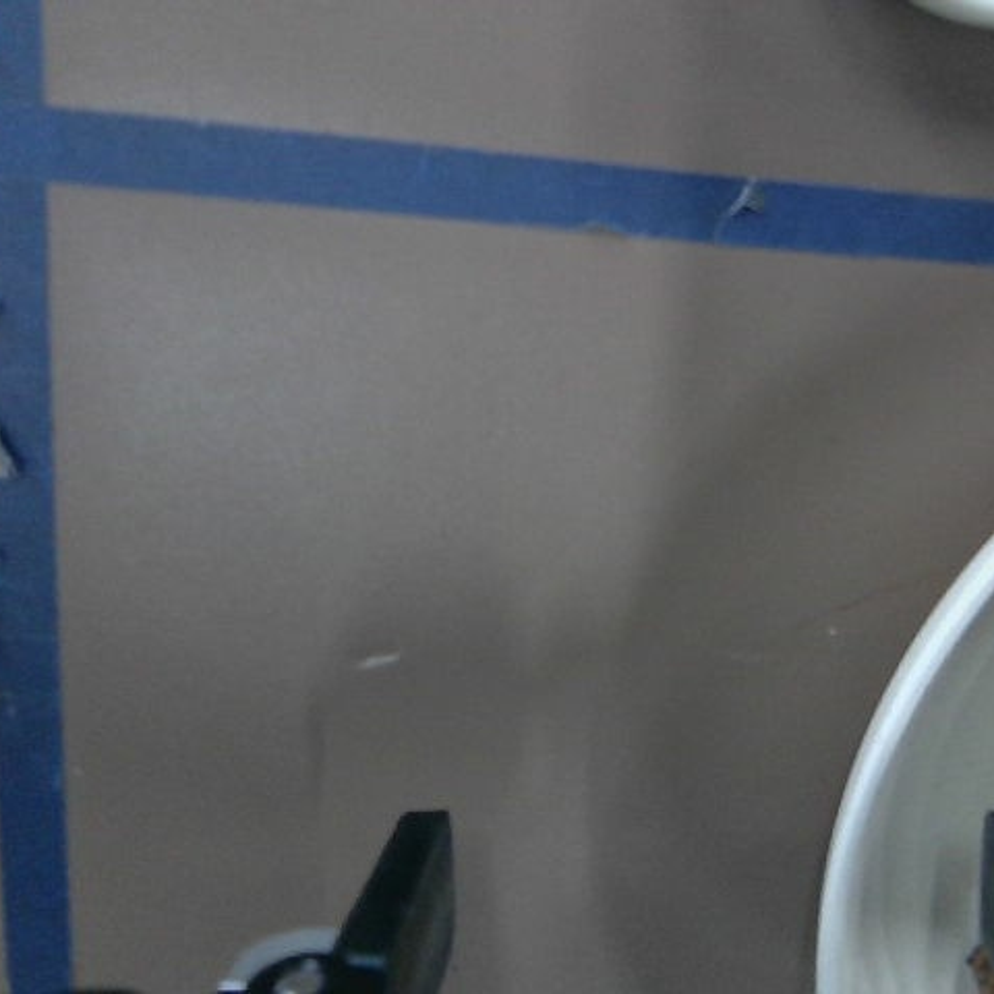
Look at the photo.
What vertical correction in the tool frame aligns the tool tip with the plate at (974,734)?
Up by 1.8 cm
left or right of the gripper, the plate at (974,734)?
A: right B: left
A: right
